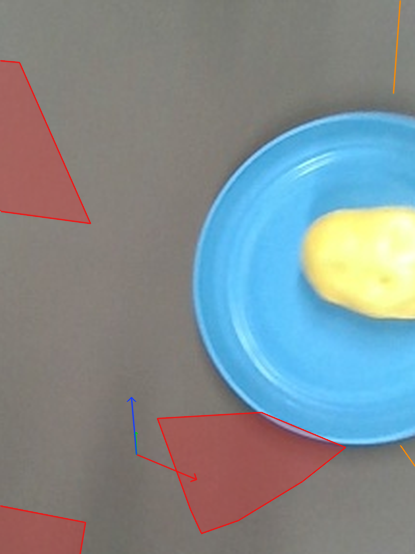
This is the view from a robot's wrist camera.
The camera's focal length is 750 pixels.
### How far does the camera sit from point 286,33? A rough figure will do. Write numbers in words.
fifty-one centimetres

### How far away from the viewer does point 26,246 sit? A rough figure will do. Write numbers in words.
fifty-six centimetres

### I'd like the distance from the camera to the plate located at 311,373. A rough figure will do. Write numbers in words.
forty-eight centimetres

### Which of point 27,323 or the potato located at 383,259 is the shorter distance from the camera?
the potato located at 383,259

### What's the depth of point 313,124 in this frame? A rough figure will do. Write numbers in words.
forty-seven centimetres

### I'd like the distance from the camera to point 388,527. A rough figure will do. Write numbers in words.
forty-six centimetres

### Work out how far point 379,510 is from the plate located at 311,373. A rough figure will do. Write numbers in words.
ten centimetres

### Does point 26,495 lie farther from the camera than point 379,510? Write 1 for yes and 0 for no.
1

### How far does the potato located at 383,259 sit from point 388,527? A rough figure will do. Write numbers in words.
eighteen centimetres

